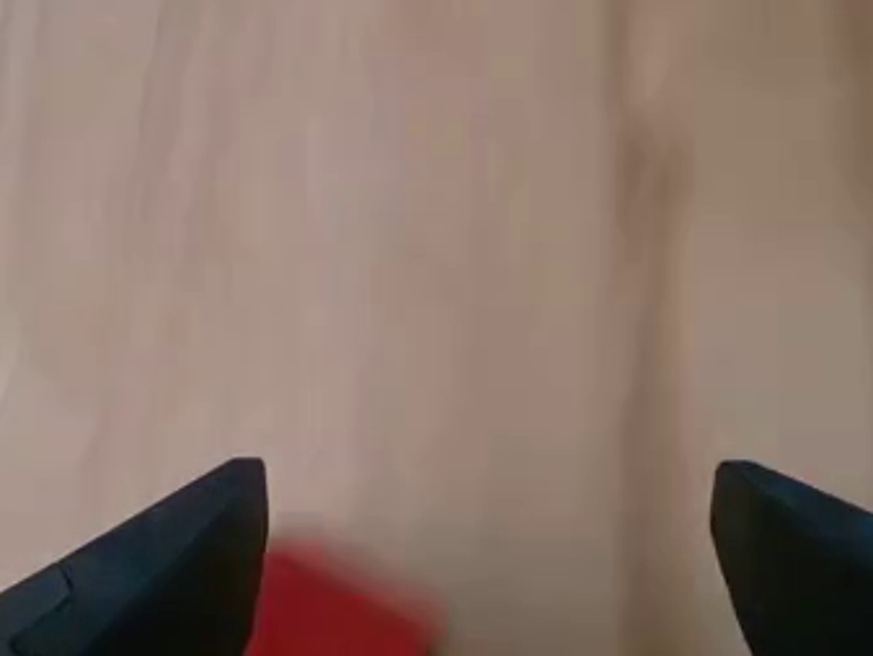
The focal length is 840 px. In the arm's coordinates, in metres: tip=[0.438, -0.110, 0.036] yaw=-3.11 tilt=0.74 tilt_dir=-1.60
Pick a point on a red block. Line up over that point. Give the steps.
Red block: pixel (339, 641)
Going straight down, the gripper lands at: (463, 557)
Error right in the image ≈ -0.020 m
Error up in the image ≈ -0.014 m
Image right, in the arm's axes = (cos(yaw), sin(yaw)) = (cos(-3.11), sin(-3.11)) = (-1.000, -0.032)
Image up, in the arm's axes = (-sin(yaw), cos(yaw)) = (0.032, -1.000)
Move = error right × image right + error up × image up = -0.020 × (-1.000, -0.032) + (-0.014) × (0.032, -1.000) = (0.020, 0.015) m
New position = tip + move = (0.438, -0.110) + (0.020, 0.015) = (0.458, -0.095) m
Length of the move = √(0.020² + 0.015²) = 0.025 m
Lined up before the move (within 0.02 m)? 0.025 ≥ 0.02, so no
